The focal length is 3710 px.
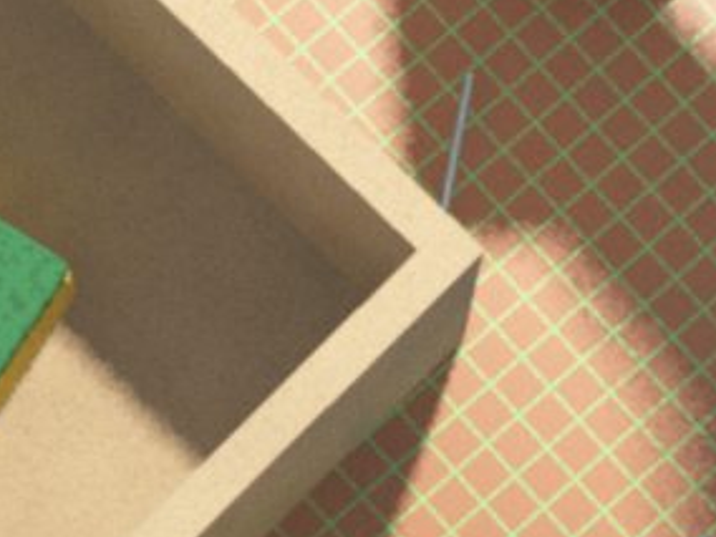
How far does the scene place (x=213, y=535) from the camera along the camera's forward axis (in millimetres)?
894

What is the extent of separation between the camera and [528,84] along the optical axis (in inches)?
39.93

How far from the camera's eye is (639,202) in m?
1.008

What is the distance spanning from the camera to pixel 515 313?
1.002 meters

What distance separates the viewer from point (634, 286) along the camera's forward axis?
3.294 feet
